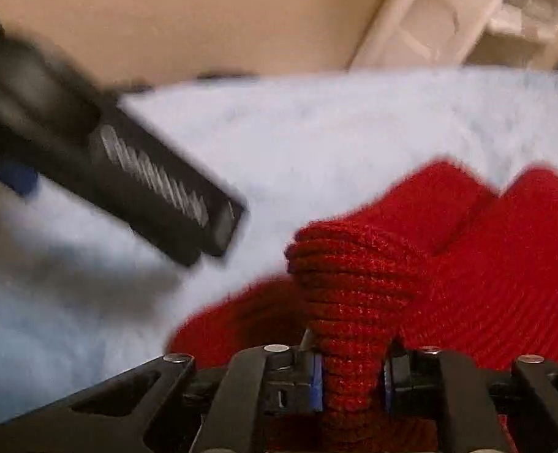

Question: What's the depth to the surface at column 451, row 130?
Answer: approximately 44.1 centimetres

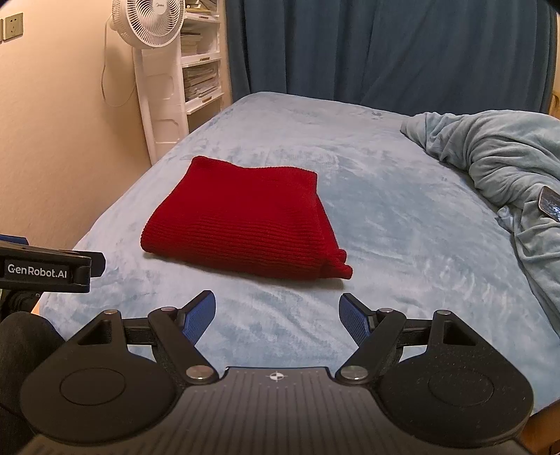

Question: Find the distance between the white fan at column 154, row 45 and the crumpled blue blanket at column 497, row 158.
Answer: approximately 120.3 centimetres

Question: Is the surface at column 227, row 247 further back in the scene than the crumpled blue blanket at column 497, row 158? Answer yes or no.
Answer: no

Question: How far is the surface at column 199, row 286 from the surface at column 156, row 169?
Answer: approximately 46.0 centimetres

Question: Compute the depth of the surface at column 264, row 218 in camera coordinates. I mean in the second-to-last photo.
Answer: approximately 27.0 centimetres

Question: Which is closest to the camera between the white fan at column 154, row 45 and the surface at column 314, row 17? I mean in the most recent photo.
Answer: the white fan at column 154, row 45

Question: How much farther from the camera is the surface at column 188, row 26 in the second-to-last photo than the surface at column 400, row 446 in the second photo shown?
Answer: 77.9 centimetres

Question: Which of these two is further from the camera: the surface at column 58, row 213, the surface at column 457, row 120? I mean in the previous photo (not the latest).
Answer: the surface at column 457, row 120

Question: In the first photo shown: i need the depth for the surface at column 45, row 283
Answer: approximately 19.0 centimetres

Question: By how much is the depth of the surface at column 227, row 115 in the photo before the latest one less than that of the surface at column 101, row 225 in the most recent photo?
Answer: 16.0 centimetres

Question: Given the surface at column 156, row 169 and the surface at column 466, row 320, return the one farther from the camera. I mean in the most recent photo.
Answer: the surface at column 156, row 169

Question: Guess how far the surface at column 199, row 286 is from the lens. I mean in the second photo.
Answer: approximately 38.3 centimetres

